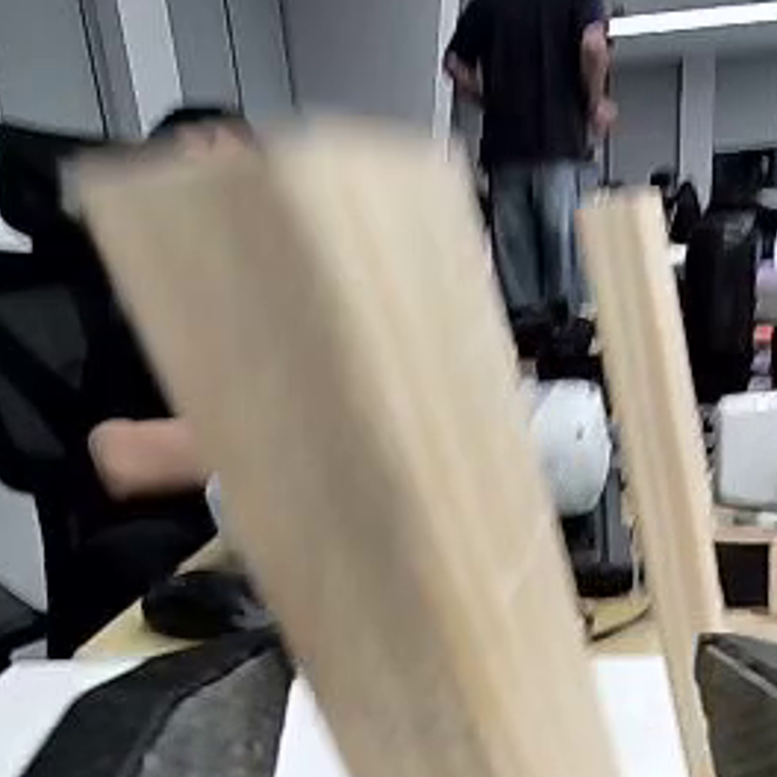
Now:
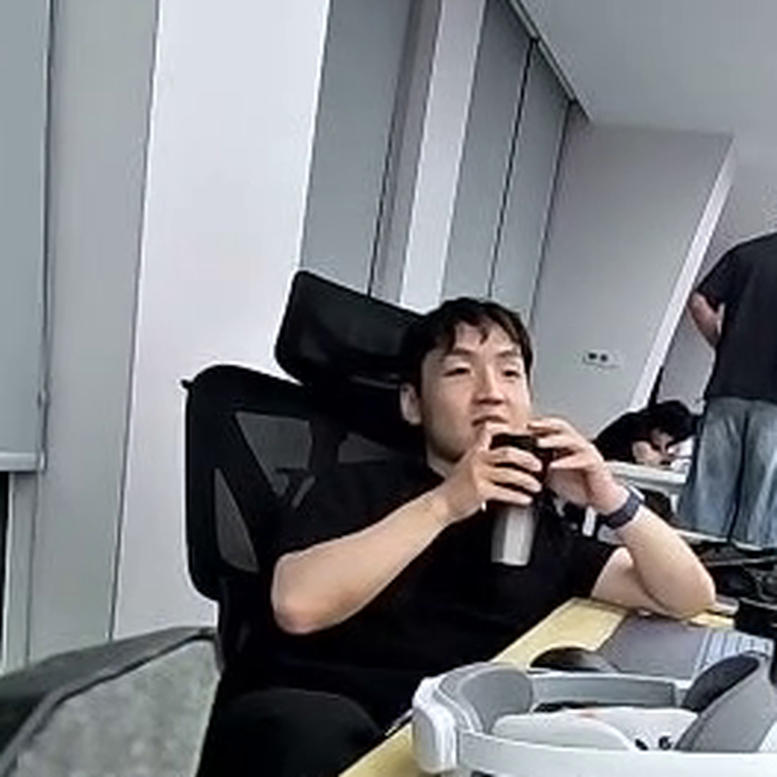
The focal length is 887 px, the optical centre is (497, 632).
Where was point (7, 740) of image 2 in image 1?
on the gripper
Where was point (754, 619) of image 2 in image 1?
[561, 370]
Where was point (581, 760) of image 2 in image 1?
hidden
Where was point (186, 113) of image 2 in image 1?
out of view
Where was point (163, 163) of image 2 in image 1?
out of view
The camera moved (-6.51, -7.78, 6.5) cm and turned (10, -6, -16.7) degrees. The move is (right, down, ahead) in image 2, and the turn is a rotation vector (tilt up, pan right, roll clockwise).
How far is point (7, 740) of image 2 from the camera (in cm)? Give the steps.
In image 1: it moves with the camera, so can't triangulate
Estimated depth ≈ 6.4 cm
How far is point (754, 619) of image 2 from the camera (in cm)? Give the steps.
In image 1: (561, 370)
Lens distortion: small
Corrected for the turn = (561, 370) rotated by (-10, 6, 16.7) degrees = (700, 569)
Shift in x = 700 - 754 = -54 px
Pixels from centre = 700 - 497 = 203 px
Depth = (focal length * move right - pixels from centre * move ahead) / shift = (887 * (-6.51) - 203 * 6.5) / (-54) = (-5774.37 - 1319.5) / (-54) = -7093.87 / (-54) = 131.4 cm
